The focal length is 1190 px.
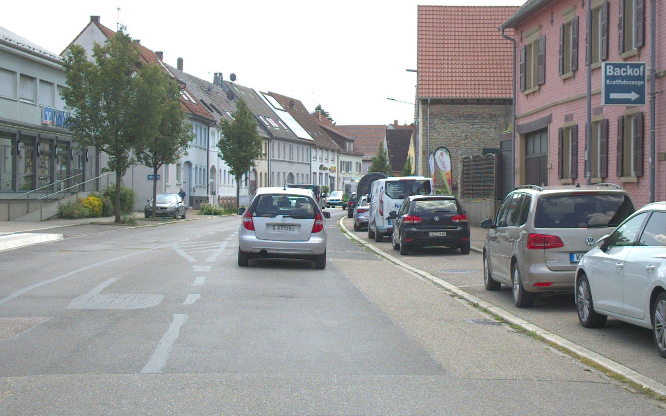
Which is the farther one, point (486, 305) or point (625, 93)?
point (625, 93)

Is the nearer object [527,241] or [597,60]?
[527,241]

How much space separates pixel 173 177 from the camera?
7574 cm

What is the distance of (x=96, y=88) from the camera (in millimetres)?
54639

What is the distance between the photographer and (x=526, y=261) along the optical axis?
647 inches

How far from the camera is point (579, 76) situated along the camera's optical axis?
35.1m

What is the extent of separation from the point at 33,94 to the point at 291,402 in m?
52.1

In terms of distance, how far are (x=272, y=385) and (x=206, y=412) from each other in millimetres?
1321

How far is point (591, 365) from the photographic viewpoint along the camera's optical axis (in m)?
11.0

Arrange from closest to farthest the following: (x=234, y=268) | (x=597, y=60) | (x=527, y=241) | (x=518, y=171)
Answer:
1. (x=527, y=241)
2. (x=234, y=268)
3. (x=597, y=60)
4. (x=518, y=171)

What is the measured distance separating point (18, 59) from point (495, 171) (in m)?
23.3

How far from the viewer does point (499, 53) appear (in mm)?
71870

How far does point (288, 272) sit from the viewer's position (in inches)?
852

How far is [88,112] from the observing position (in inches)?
2620

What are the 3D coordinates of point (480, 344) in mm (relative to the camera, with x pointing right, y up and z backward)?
(1527, -1420, -12078)

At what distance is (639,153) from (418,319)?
17.1 meters

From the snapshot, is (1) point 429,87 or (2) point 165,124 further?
(1) point 429,87

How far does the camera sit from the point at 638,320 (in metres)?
11.9

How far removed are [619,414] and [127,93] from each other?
157ft

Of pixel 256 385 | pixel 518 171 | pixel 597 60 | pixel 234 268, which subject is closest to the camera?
pixel 256 385

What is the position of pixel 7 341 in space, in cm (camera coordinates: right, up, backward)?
(-323, -136, -1185)

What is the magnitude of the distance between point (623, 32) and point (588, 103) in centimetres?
356

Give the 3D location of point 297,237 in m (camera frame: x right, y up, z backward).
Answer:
(-0.63, -0.65, -22.79)
